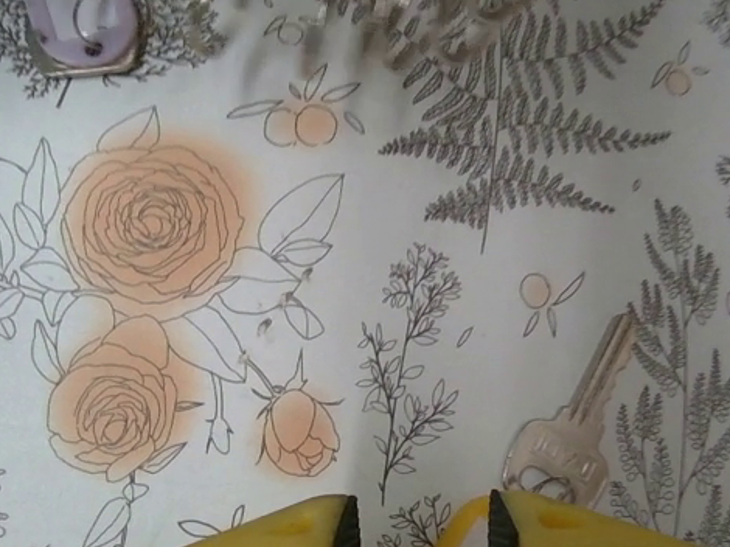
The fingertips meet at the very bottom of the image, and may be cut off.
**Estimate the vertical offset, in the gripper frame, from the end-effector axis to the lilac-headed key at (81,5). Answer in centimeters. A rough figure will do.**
The gripper should go 7 cm up.

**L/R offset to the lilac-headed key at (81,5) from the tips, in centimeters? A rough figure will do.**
It comes to 8 cm to the left.

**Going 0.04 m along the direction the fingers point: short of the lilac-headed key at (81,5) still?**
Yes.

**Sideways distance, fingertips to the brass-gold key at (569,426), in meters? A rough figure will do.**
About 0.04 m to the right, I think.

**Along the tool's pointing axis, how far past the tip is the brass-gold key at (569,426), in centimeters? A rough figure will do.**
The brass-gold key at (569,426): 5 cm.

